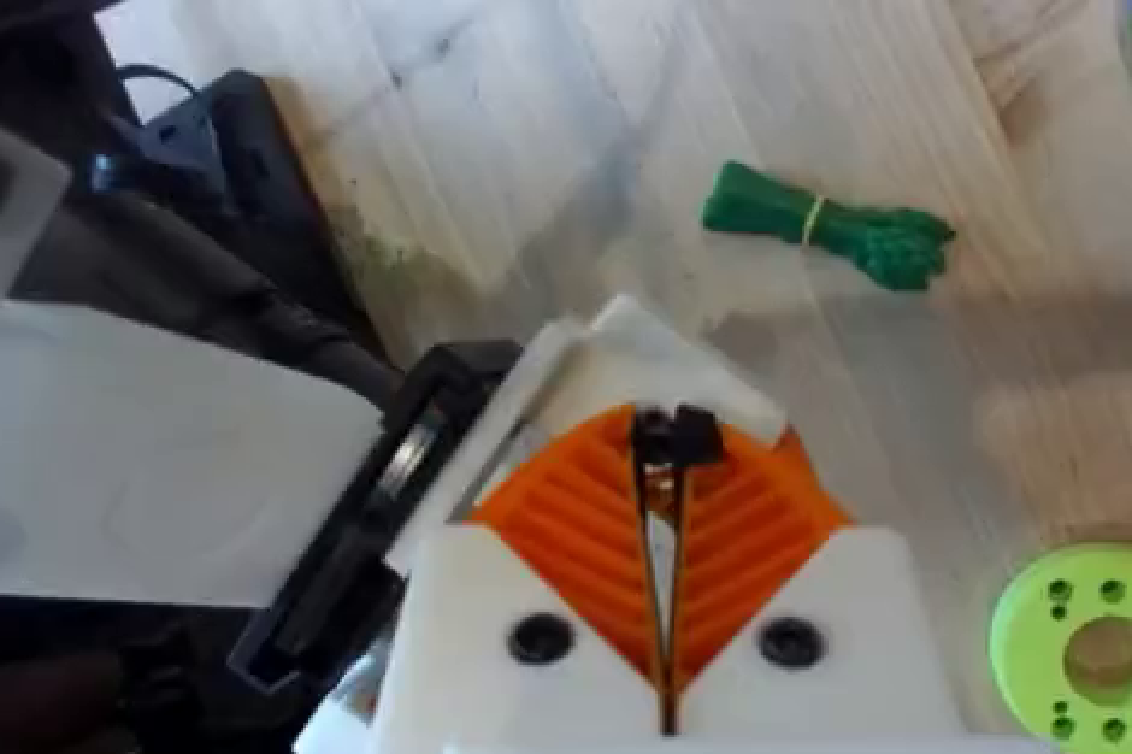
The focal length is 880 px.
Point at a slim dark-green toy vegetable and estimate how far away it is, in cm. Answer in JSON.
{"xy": [822, 222], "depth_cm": 35.9}
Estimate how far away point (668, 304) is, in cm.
40.0
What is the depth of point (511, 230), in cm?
41.3
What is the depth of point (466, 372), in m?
0.208
